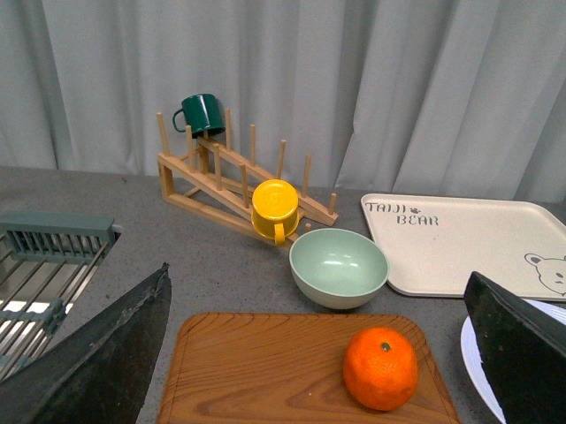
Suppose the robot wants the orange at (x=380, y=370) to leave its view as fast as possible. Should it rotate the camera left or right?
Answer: Left.
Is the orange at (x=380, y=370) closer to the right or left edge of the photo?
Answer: Right.
